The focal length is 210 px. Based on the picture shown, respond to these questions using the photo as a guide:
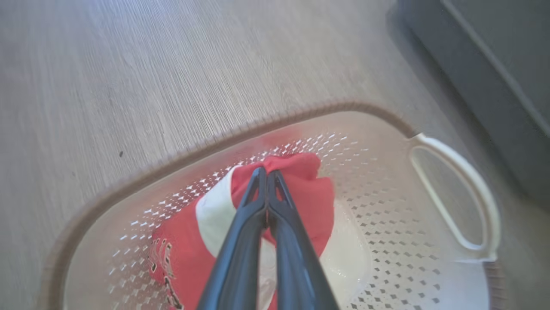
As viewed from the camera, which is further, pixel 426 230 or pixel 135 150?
pixel 135 150

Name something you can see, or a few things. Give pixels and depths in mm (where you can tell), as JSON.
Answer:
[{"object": "wooden floor", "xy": [129, 65], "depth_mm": 348}, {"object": "clothing", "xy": [316, 202]}, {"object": "basket", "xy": [173, 162]}]

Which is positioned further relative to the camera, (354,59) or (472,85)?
(354,59)

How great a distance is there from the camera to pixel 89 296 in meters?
0.14

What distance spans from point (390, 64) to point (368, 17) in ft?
0.47

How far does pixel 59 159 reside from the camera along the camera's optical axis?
0.933ft

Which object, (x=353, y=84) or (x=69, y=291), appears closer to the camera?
(x=69, y=291)

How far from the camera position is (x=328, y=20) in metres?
0.47

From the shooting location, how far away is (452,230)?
170 millimetres

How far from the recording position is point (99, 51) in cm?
34.7

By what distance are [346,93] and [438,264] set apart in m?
0.31

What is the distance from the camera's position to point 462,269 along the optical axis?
166 mm

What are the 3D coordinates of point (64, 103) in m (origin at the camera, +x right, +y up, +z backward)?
(-0.318, 0.068, -0.309)

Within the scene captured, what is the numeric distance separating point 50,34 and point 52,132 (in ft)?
0.63

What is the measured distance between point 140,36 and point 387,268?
0.52 m

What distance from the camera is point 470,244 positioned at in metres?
0.16

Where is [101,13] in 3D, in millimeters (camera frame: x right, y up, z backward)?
(-315, 248, -372)

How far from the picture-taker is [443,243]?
17.7 cm
